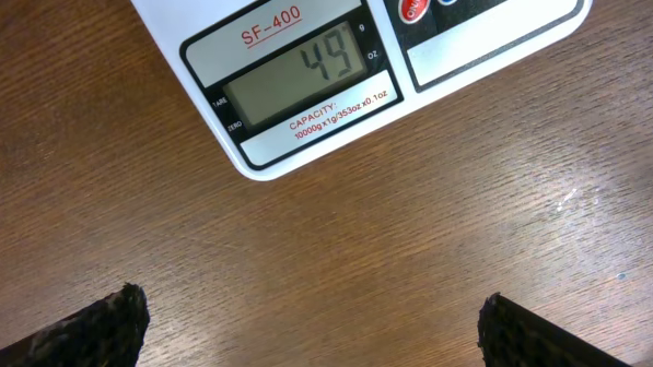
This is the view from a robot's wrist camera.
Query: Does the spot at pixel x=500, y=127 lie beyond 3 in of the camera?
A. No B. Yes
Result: B
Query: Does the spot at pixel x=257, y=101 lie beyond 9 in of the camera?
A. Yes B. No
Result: B
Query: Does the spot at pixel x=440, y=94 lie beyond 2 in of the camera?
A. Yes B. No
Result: A
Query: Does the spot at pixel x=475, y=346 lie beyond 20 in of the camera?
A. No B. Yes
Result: A
